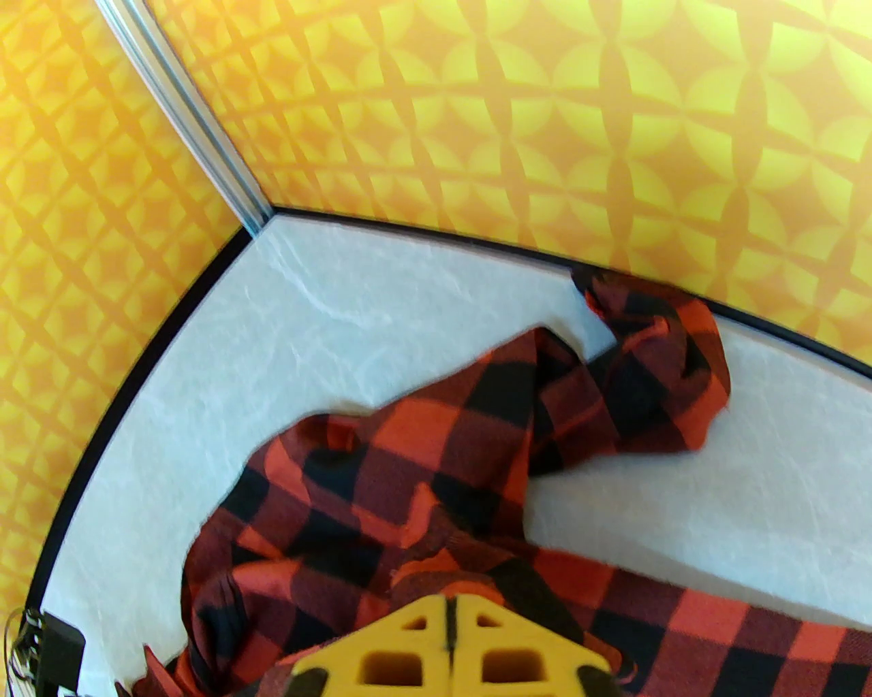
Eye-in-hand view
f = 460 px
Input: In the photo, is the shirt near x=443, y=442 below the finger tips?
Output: No
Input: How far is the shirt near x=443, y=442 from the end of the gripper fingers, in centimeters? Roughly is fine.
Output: Approx. 15 centimeters
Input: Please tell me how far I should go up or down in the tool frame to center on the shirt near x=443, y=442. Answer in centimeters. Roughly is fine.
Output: 6 centimeters down
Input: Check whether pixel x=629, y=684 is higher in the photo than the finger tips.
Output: No
